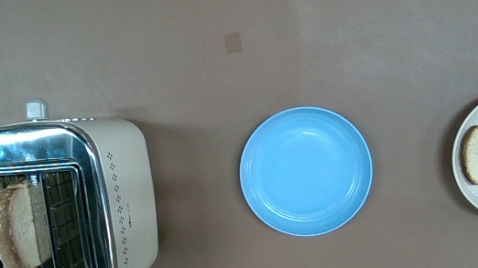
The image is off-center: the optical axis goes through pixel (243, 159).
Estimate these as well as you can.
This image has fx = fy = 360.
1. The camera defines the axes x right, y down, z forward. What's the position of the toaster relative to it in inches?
-6.8, 0.2, 15.3
